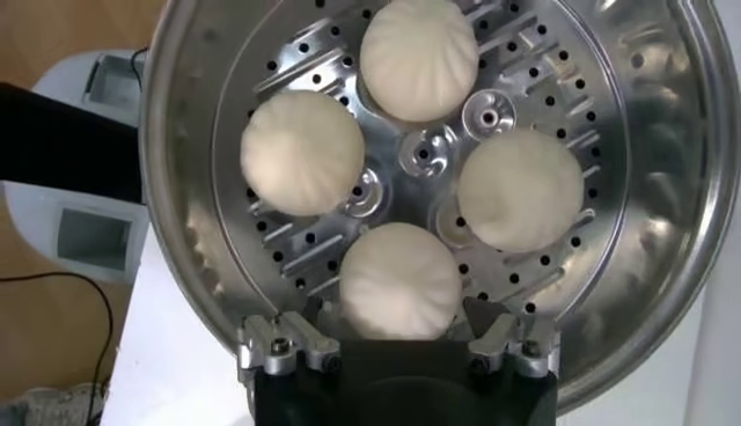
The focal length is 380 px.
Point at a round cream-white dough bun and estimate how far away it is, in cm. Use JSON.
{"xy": [400, 278], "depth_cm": 23.2}
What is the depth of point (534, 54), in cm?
26.1
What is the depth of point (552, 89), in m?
0.259
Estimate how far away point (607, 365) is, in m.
0.181
